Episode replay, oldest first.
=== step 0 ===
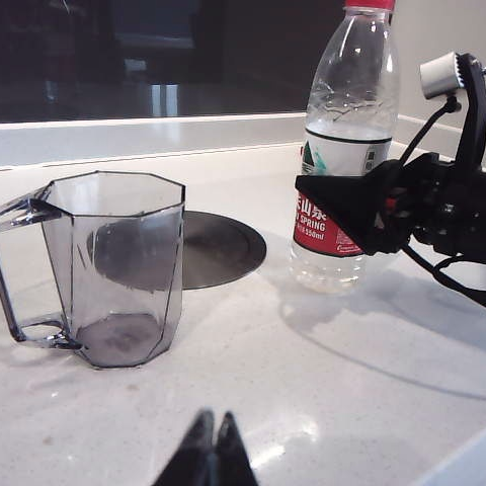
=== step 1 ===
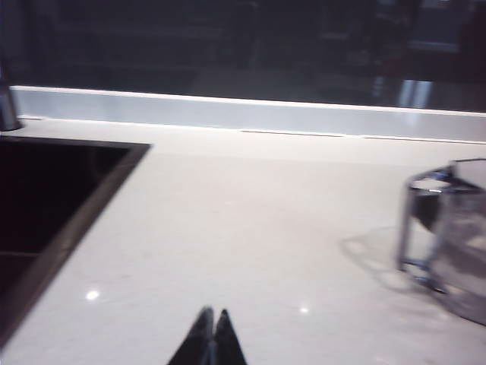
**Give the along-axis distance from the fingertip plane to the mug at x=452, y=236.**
Roughly 0.131 m ahead of the tips.

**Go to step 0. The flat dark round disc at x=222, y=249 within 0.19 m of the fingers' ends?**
Nope

